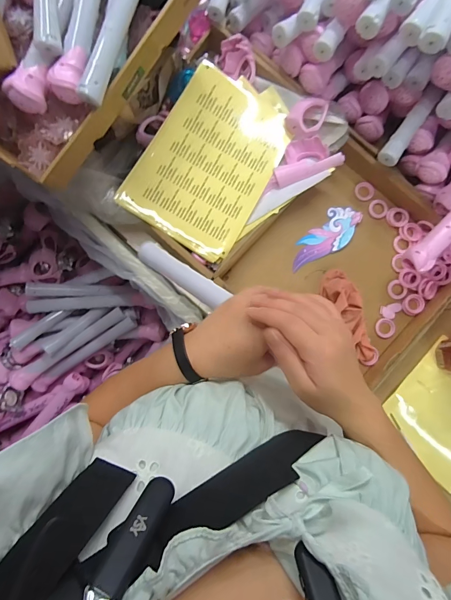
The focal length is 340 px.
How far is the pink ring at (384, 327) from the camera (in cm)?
65.3
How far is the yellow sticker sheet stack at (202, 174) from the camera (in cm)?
62.3
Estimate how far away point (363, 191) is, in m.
0.671
